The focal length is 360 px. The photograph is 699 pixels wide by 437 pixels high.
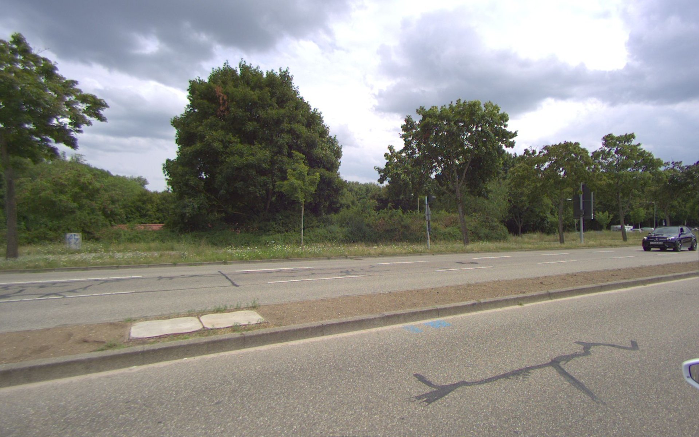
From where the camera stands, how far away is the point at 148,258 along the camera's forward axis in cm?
1496

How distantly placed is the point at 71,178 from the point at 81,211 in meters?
2.25

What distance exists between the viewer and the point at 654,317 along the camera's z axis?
5.73 m

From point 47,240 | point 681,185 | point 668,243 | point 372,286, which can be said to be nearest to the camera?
point 372,286

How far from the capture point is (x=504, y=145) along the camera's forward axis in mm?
24495

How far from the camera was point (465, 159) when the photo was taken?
25.6 metres

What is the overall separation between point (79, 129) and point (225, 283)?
1148cm

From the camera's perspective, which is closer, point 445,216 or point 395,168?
point 395,168

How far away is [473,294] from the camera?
6486 millimetres

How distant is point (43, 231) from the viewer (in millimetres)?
19911

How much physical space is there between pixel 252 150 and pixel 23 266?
39.9ft

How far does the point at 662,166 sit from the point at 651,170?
31.9 ft

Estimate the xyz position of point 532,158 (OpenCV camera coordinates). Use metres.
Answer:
(15.54, -5.17, 30.95)

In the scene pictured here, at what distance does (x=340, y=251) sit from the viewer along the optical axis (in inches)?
746

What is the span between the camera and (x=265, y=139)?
23.6 metres

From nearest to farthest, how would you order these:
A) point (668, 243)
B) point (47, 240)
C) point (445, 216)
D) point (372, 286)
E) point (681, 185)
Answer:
point (372, 286) → point (47, 240) → point (668, 243) → point (445, 216) → point (681, 185)

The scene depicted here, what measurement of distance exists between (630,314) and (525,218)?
66.9m

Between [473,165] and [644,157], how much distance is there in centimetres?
2395

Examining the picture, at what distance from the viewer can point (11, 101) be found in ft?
42.0

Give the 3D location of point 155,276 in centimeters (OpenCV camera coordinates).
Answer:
(-563, 153, 1024)

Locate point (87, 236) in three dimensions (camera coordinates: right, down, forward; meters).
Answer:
(-15.80, 0.86, 21.36)

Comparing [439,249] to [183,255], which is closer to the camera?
[183,255]

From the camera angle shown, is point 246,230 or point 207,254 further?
point 246,230
